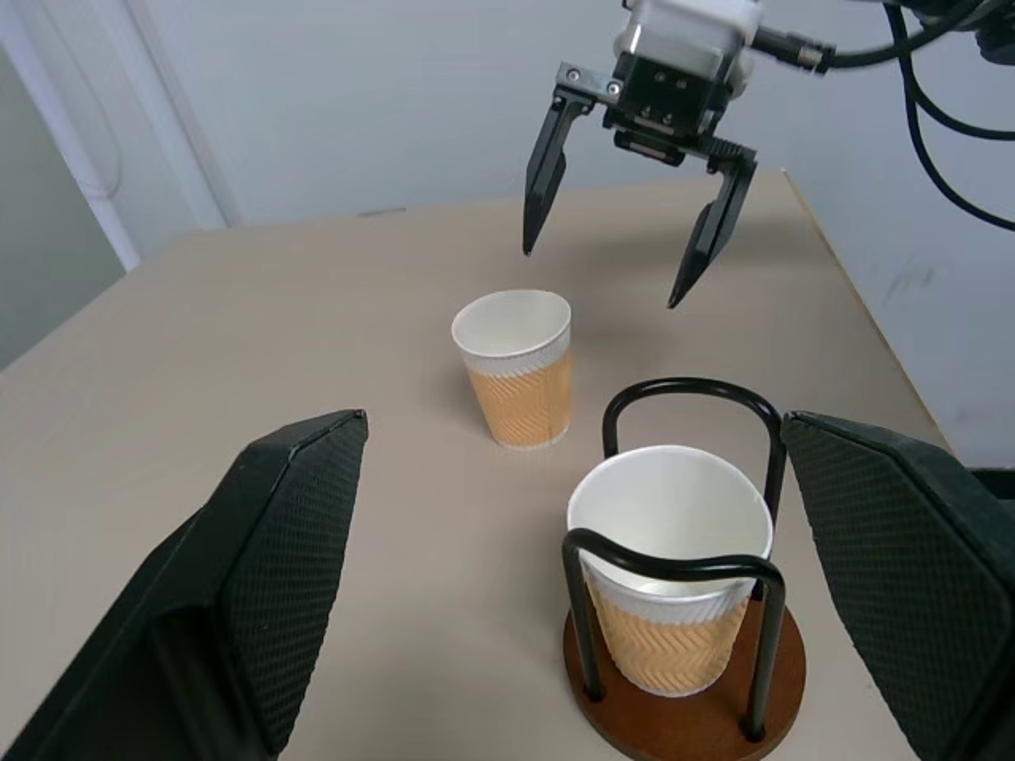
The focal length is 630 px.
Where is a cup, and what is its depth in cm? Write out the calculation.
Location: (513, 333)
Edges: (511, 290), (511, 447)
Span in the image = 447 - 290 = 157 px
True span: about 9.7 cm
Distance from the camera = focal length * true span / span in the image = 630 * 9.7 / 157 = 38.9 cm
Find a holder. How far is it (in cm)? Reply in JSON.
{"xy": [643, 725], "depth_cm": 24.7}
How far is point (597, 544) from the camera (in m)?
0.175
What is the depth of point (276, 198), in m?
0.873
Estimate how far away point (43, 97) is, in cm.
82.1
